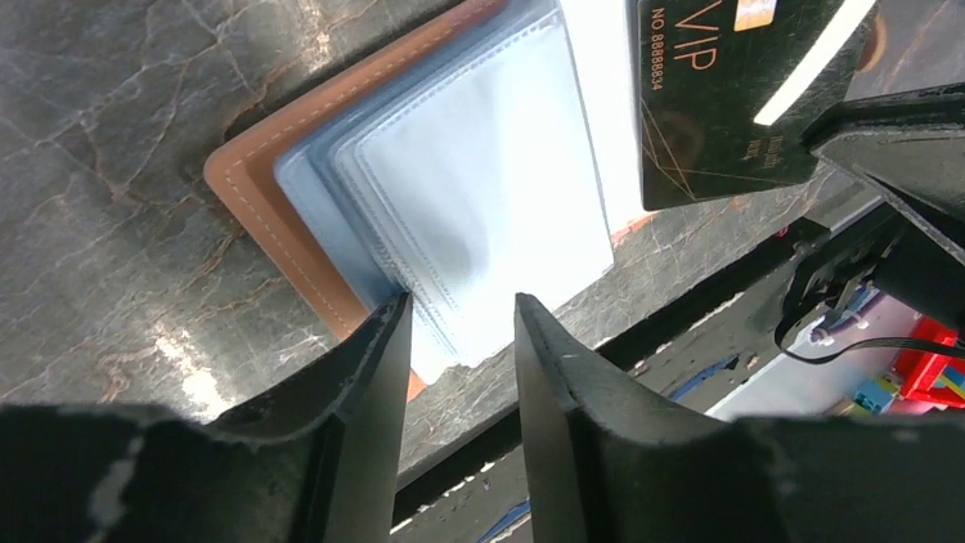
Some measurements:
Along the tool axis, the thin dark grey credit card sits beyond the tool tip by 4.0 centimeters.
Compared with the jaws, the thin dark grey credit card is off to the right.
